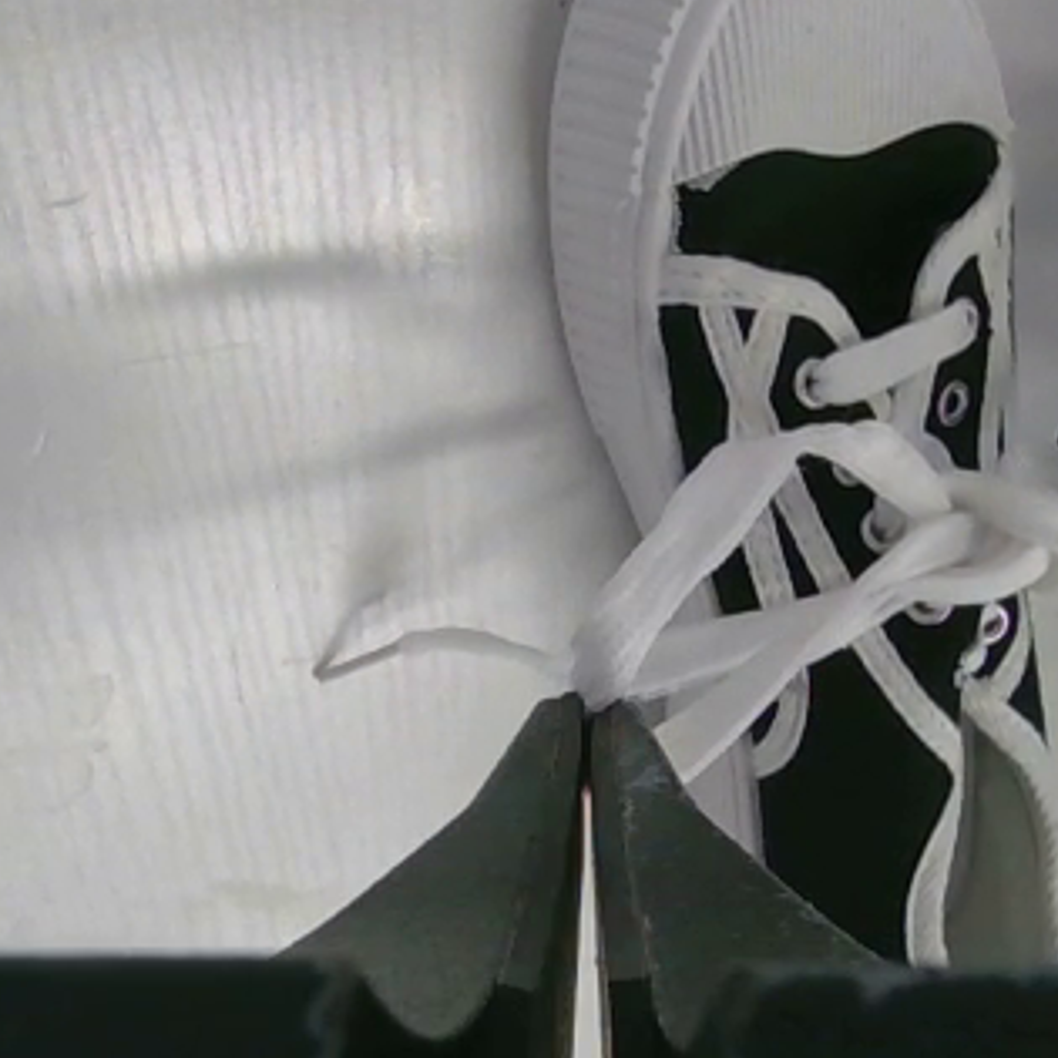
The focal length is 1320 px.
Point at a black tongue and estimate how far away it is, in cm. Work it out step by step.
Position in the image: (848, 223)
Edges: (832, 156), (858, 322)
Size in the image = √((858 − 832)² + (322 − 156)²) = 168 px
Real size ≈ 3.0 cm
Distance = focal length × real size ÷ size in the image = 1320 × 3.0 ÷ 168 = 23.6 cm
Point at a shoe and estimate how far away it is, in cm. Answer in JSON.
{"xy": [780, 122], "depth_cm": 22.4}
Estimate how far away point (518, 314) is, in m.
0.252
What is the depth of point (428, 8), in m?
0.224
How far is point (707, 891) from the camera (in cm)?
9.0
